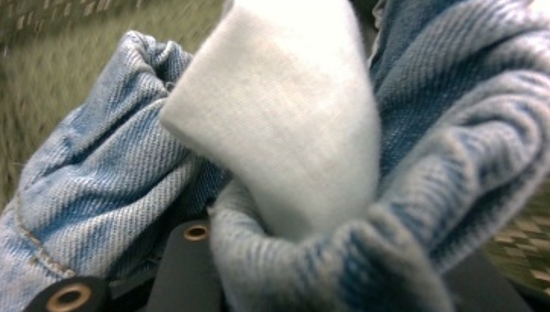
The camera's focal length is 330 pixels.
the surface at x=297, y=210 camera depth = 7.2cm
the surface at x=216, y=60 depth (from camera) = 7.5cm
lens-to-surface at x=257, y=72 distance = 7.4cm
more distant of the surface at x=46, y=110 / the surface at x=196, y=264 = The surface at x=46, y=110
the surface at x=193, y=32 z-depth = 27.4cm
